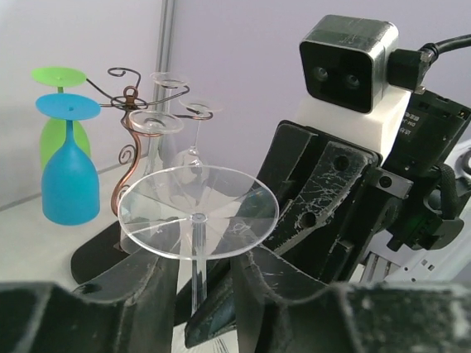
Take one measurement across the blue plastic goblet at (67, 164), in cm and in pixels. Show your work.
True size: about 18.0 cm
Edges: (67, 93), (67, 225)
Apparent size = 225 - 93 = 132 px
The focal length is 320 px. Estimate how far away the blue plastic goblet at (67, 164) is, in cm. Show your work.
Distance from the camera = focal length * true size / apparent size = 320 * 18.0 / 132 = 43.6 cm
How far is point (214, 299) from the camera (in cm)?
14.3
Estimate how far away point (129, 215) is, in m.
0.119
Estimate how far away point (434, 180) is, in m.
0.248
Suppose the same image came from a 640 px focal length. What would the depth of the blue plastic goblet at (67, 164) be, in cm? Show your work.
Distance from the camera = focal length * true size / apparent size = 640 * 18.0 / 132 = 87.3 cm
